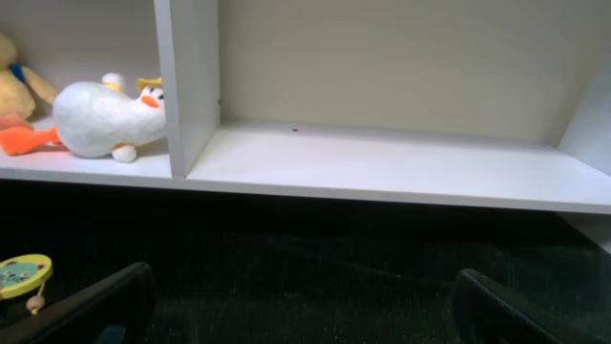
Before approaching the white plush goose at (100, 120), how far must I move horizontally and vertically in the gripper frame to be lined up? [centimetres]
The gripper should go 20.2 centimetres left and 2.3 centimetres down.
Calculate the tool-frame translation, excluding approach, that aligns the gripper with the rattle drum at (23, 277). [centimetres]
Aligning the claw with the rattle drum at (23, 277) in the gripper's frame takes 25.3 centimetres left and 13.8 centimetres down.
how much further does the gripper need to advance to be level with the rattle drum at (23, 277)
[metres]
That'd be 0.122 metres.
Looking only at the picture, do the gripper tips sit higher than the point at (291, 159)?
No.
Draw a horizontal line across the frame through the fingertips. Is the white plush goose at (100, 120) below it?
No.
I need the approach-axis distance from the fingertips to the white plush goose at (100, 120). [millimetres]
215 millimetres ahead.
